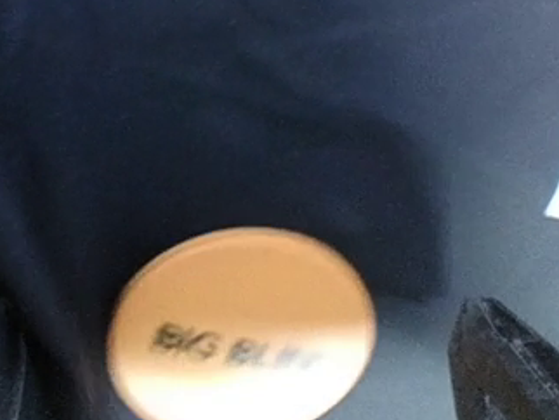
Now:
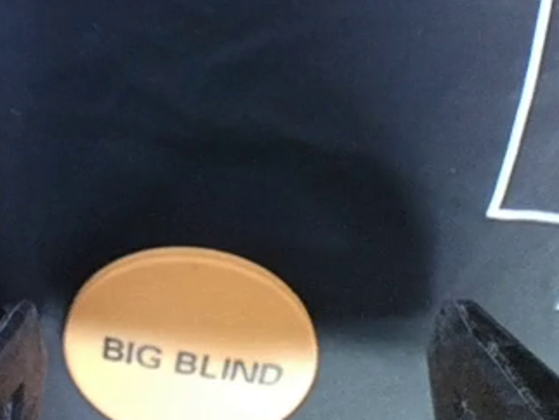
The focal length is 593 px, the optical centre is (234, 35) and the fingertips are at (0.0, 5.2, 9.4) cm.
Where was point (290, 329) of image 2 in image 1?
[351, 316]
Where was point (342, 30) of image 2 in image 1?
[444, 22]
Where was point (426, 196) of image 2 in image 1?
[495, 190]
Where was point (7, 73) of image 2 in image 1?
[109, 27]
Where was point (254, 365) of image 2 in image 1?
[310, 354]
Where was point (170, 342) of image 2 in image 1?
[232, 329]
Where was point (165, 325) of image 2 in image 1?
[230, 310]
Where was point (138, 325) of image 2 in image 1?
[202, 310]
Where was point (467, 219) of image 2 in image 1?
[528, 215]
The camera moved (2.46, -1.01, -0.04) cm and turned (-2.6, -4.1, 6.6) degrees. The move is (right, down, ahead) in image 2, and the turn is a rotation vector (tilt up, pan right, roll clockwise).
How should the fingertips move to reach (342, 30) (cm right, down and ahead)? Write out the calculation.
In image 1: (444, 22)
Lens distortion: small
Without the rotation = (444, 22) rotated by (2.6, 4.1, -6.6) degrees = (489, -33)
Parallax in x = 489 − 342 = 147 px
Pixels from centre = 489 − 234 = 255 px
Depth = (focal length × move right − pixels from centre × move ahead) ÷ parallax = (593 × 2.46 − 255 × (-0.04)) ÷ 147 = (1458.78 − (-10.2)) ÷ 147 = 1468.98 ÷ 147 = 10.0 cm
Right of the camera = (x − centre x) × depth ÷ focal length = (342 − 234) × 10.0 ÷ 593 = 1.8 cm
Down from the camera = (y − centre y) × depth ÷ focal length = (30 − 35) × 10.0 ÷ 593 = -0.1 cm
From the fingertips = (right, down, depth) − fingertips = (1.8, -0.1, 10.0) − (0.0, 5.2, 9.4) = (1.8, -5.3, 0.6) cm
Between the fingers? no
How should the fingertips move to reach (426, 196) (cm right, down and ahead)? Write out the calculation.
In image 1: (495, 190)
Lens distortion: too large to triangulate
Depth by eye ≈ 9.6 cm
Right of the camera ≈ 3.3 cm
Down from the camera ≈ 2.8 cm
From the fingertips = (right, down, depth) − fingertips = (3.3, 2.8, 9.6) − (0.0, 5.2, 9.4) = (3.3, -2.4, 0.2) cm
Between the fingers? no
